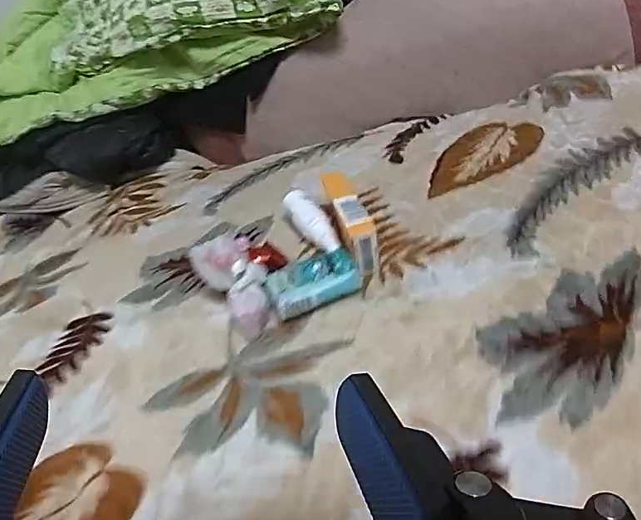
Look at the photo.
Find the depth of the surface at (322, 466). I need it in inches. 12.4in.
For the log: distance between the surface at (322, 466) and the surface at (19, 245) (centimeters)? 62.3cm.
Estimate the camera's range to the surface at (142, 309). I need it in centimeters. 49.8cm.
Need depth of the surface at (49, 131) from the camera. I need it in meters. 0.686m.
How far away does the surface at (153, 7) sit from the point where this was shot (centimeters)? 62.4cm.
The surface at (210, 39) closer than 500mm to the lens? No.
